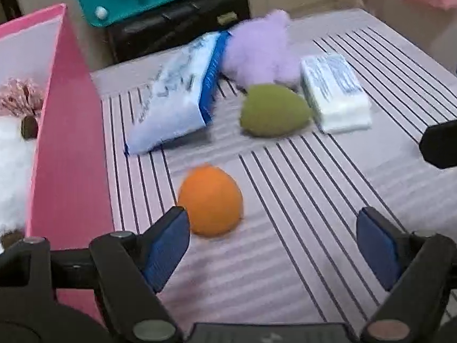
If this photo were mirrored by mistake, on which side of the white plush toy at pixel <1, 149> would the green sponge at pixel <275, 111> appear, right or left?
Left.
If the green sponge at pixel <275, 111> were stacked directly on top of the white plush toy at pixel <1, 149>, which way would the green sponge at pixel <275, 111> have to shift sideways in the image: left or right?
Left.
